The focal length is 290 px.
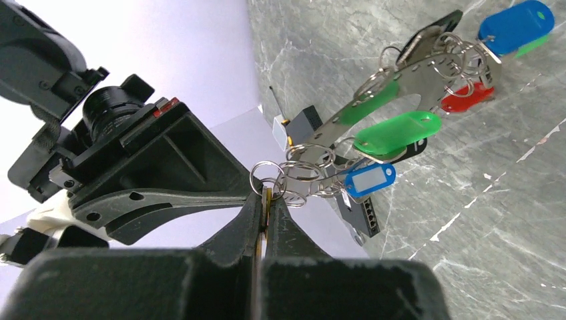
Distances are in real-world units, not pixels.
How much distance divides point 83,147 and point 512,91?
369 mm

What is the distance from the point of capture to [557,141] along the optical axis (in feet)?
0.739

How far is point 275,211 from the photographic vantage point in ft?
0.364

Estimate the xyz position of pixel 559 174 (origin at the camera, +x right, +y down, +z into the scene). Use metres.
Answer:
(0.229, 0.010, 0.235)

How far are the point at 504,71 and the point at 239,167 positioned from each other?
9.11 inches

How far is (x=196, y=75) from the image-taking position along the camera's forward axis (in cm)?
78.5

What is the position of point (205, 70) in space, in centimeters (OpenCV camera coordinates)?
(-21.1, -25.1, 78.9)

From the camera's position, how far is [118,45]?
2.074 ft

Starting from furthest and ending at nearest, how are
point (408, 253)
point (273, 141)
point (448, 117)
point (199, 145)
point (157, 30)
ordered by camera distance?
point (273, 141)
point (157, 30)
point (408, 253)
point (448, 117)
point (199, 145)

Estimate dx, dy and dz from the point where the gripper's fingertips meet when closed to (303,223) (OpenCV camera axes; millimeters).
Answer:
(62, 144, 610)

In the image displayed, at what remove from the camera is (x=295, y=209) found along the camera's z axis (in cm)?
78.0

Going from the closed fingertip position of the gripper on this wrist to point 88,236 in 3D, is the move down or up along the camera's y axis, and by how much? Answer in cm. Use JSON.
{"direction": "down", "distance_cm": 4.0}

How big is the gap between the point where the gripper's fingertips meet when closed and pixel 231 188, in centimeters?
3.4

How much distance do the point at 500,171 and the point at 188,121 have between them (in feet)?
0.963

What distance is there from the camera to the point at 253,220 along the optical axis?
0.327 ft

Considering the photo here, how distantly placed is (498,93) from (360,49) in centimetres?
18.1

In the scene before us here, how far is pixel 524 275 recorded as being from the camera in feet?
1.025

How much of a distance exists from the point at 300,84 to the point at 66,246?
1.584ft

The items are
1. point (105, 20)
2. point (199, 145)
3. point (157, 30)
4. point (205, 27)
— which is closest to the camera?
point (199, 145)

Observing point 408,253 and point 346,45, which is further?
point 408,253

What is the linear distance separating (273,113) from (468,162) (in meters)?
0.598

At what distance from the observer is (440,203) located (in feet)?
1.246

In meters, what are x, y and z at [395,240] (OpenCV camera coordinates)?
(0.212, 0.147, 0.538)

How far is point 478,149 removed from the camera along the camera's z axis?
29.1 cm

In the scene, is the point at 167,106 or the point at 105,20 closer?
the point at 167,106

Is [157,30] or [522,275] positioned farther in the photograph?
[157,30]

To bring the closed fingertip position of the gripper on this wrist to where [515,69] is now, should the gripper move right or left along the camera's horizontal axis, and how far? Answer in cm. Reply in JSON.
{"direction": "right", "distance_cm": 19.3}
